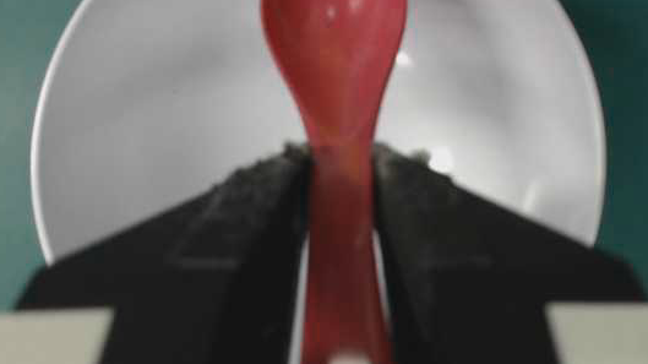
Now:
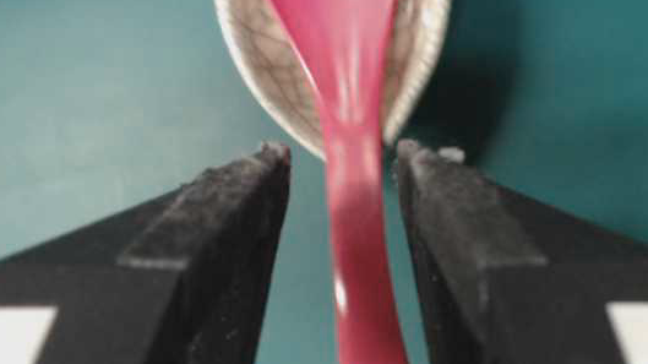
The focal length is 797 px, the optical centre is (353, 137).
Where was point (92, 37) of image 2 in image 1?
out of view
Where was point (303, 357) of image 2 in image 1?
out of view
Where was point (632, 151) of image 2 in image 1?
out of view
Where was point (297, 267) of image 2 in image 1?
out of view
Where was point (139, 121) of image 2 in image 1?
out of view
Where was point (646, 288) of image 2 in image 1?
on the gripper
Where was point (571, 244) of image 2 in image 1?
on the gripper
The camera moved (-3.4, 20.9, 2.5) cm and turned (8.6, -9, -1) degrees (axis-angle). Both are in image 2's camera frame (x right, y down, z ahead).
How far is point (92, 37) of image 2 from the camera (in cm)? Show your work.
Same point in image 1: out of view, so can't triangulate
Depth ≈ 25.4 cm
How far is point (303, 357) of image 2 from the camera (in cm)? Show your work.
Same point in image 1: out of view, so can't triangulate
Depth ≈ 21.2 cm
